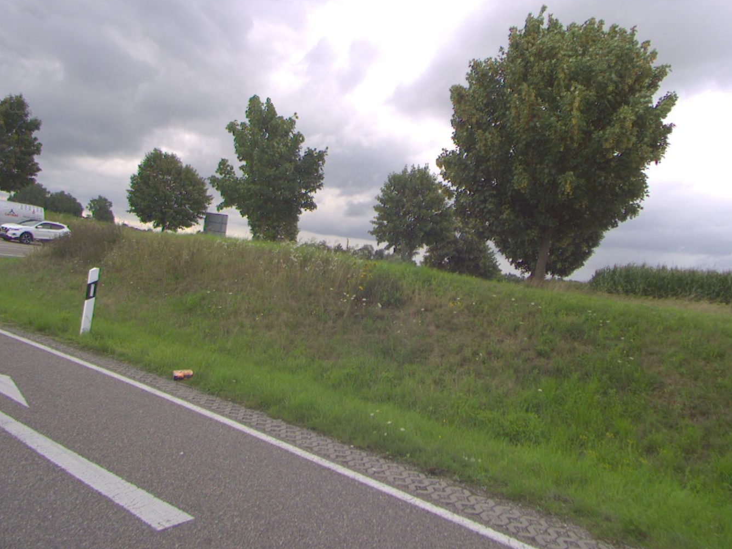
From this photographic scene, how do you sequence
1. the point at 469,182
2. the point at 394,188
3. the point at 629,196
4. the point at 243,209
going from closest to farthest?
the point at 629,196
the point at 469,182
the point at 243,209
the point at 394,188

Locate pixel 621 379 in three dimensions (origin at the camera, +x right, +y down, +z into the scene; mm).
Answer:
(3056, 1201, 6400)

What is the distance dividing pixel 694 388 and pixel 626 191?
11.6 meters

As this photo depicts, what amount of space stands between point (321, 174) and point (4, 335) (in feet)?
54.2

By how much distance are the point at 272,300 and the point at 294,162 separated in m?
10.8

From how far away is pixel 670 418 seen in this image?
5.73 meters

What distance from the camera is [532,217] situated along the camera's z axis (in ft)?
64.1

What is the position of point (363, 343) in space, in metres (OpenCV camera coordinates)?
(-0.03, 1.06, 8.60)

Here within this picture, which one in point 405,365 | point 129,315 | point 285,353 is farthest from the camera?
point 129,315

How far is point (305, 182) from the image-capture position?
2165 cm

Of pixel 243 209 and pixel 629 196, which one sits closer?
pixel 629 196

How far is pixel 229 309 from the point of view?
34.9 ft

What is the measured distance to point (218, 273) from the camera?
12329 mm

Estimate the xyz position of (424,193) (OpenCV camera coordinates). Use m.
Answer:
(4.70, -6.27, 43.67)

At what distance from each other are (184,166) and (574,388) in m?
62.5

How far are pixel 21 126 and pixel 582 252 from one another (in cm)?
4669

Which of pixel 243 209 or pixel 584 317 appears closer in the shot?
pixel 584 317

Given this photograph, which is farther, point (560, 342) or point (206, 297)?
point (206, 297)

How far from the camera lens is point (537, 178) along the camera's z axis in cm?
1778

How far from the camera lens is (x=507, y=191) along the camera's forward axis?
58.4 feet

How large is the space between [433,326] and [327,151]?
15.1 m

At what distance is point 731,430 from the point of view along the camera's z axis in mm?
5436

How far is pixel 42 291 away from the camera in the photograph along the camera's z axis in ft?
42.7
